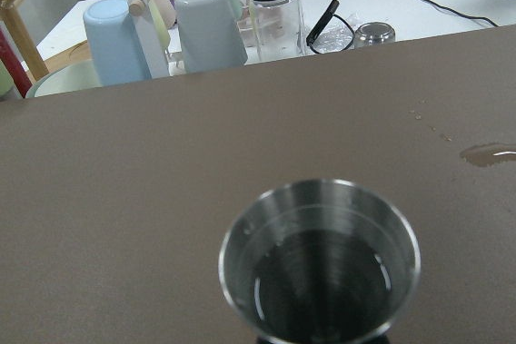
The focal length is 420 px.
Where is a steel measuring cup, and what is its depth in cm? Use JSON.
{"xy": [320, 270], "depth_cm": 13.3}
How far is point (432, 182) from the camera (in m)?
0.272
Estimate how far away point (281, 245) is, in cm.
12.5
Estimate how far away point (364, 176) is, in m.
0.283
